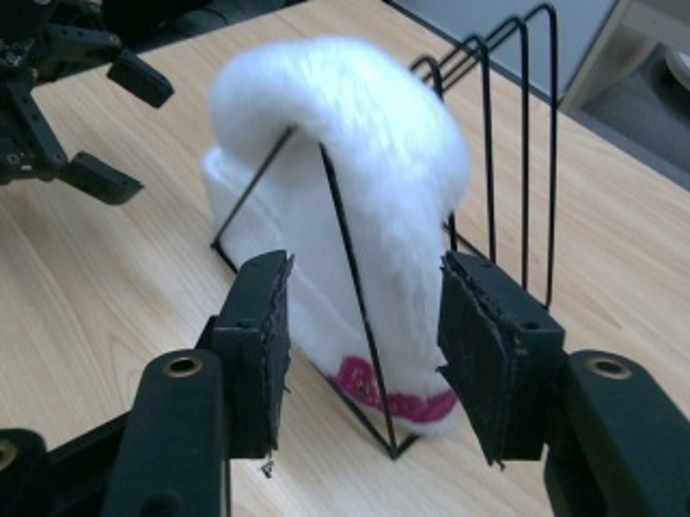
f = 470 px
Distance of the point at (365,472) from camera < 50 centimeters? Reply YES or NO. YES
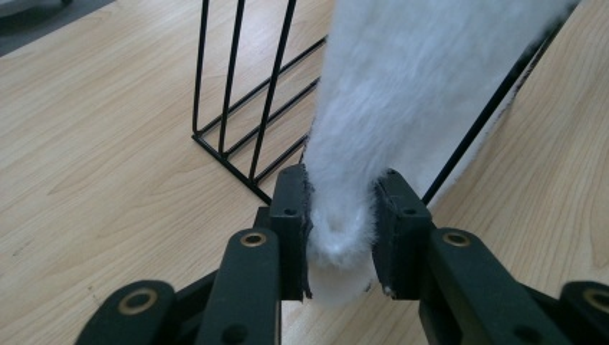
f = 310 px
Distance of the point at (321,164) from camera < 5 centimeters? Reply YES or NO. NO
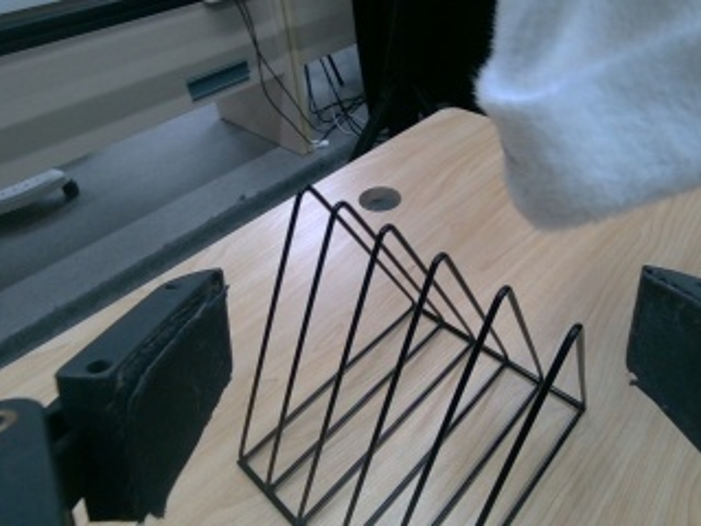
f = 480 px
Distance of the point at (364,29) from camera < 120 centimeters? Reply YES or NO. NO
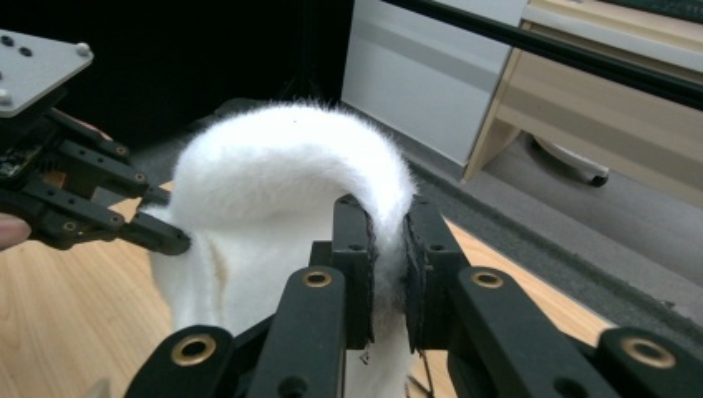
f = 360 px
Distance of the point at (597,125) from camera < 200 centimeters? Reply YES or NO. YES
